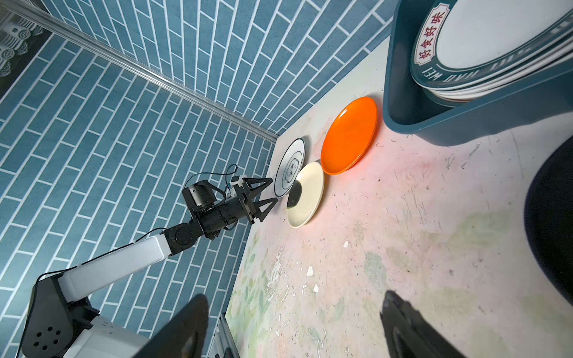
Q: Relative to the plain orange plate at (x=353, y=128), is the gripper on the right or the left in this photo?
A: Left
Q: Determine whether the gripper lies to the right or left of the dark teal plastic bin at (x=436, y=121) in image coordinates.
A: Left
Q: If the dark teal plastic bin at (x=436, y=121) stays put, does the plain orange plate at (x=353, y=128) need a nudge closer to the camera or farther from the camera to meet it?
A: Closer
